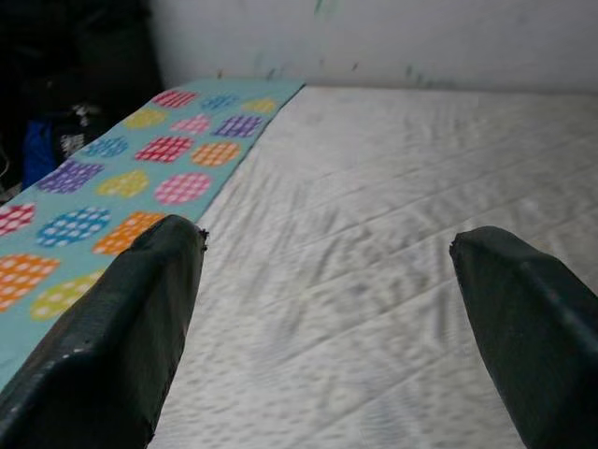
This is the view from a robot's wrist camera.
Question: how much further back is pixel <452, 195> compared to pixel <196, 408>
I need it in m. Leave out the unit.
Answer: 0.341

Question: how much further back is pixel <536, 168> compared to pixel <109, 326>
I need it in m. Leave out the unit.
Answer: 0.830

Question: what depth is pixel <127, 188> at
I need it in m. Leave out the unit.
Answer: 0.931

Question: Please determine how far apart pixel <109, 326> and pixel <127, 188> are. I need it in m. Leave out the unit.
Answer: 0.960

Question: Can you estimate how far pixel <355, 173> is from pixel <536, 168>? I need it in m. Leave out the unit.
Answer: 0.422

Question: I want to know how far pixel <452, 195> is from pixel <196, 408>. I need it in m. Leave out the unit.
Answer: 0.639

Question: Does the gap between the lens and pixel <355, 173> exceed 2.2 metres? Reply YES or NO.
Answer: NO

